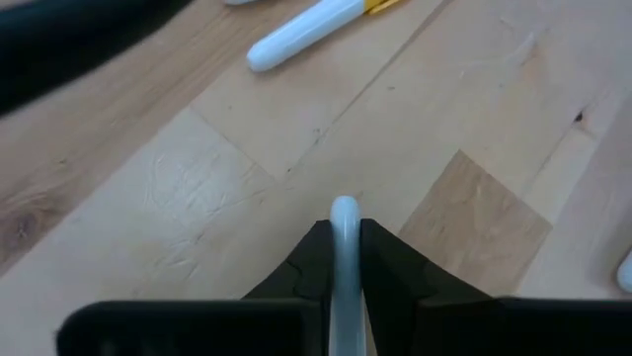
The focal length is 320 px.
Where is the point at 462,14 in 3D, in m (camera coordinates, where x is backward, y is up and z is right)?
(-0.109, 0.057, 0.050)

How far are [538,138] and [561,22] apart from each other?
0.152 ft

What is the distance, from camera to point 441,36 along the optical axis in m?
0.107

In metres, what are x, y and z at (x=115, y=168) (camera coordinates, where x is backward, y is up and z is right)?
(-0.090, 0.004, -0.058)

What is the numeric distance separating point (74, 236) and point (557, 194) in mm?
140

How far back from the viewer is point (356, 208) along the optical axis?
91 millimetres

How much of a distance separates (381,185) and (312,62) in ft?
0.144

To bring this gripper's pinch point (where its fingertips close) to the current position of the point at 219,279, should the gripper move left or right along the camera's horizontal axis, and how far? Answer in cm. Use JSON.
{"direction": "left", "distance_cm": 3.6}

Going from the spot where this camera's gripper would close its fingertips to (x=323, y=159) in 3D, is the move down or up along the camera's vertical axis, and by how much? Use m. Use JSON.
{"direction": "up", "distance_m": 0.025}

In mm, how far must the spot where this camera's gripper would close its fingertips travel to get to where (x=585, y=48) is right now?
106

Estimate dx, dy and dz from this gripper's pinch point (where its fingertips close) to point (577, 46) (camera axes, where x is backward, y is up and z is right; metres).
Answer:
(-0.001, 0.066, 0.081)

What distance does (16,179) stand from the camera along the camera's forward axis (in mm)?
88

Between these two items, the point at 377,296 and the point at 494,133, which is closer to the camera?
the point at 377,296

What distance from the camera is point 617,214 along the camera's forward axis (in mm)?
98

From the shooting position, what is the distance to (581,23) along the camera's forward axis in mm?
113

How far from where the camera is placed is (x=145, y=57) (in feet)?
0.319

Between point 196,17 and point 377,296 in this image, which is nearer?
point 377,296

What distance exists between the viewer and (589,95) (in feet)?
0.352

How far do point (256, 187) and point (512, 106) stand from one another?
0.086 m

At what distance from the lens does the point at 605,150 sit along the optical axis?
10.3cm

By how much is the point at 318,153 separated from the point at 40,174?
0.078m

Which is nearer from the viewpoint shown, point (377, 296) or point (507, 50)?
point (377, 296)

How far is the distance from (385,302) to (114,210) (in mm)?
76

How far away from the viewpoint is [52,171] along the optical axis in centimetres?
8.9

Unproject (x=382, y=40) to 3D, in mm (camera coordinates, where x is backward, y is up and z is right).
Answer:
(-105, 46, 21)
